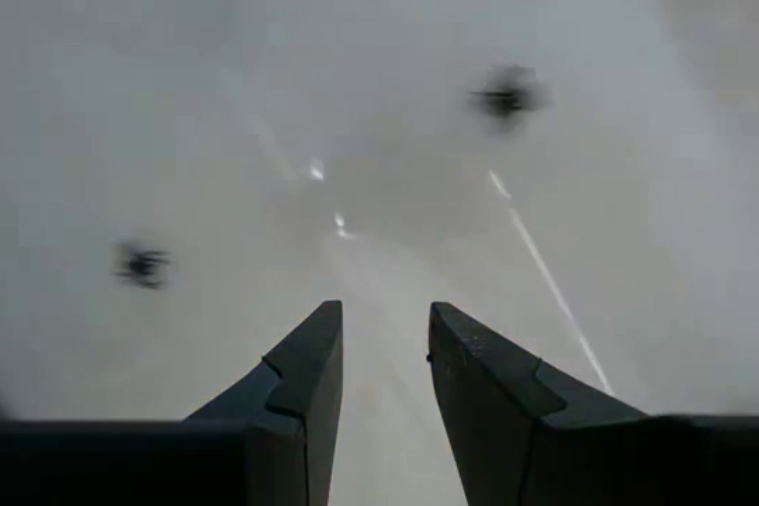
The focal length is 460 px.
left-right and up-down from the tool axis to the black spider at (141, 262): left 14 centimetres; down 4 centimetres
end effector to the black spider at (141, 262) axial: 16 centimetres
